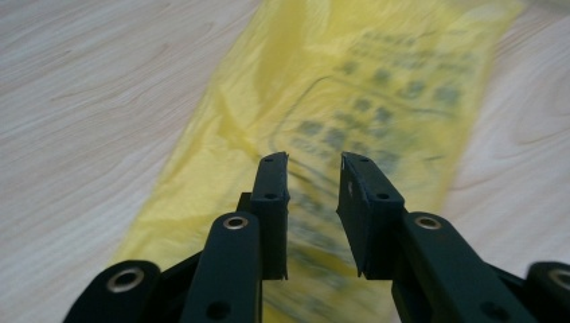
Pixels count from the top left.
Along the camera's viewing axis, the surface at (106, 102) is 21.1 cm out.
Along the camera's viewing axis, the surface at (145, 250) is 14.1 cm out.
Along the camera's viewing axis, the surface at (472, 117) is 16.0 cm out.
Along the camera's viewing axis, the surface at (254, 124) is 17.7 cm out.
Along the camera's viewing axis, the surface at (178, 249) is 13.5 cm out.
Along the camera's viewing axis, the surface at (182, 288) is 6.3 cm out.
